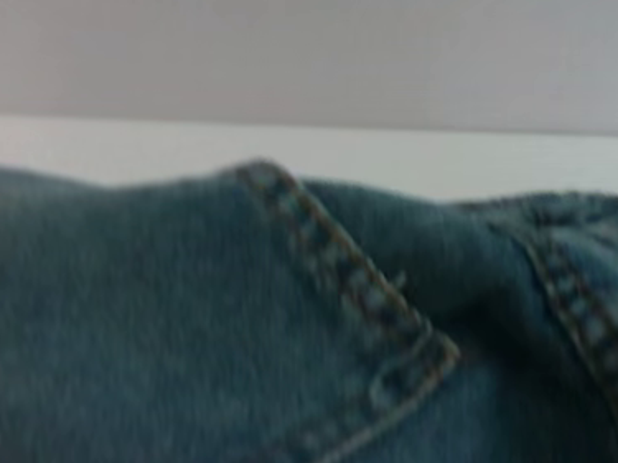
Query: How far away does the surface at (468, 127) sit from the point where this was shot, in metres? Answer in JSON.
Result: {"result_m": 0.514}
Query: Which one is closer to the lens, the surface at (50, 142) or the surface at (556, 155), in this image? Answer in JSON.
Result: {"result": "surface at (50, 142)"}
Query: Of the two, the surface at (28, 7) and the surface at (381, 91), which one is farther back? Answer in JSON.
Result: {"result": "surface at (381, 91)"}
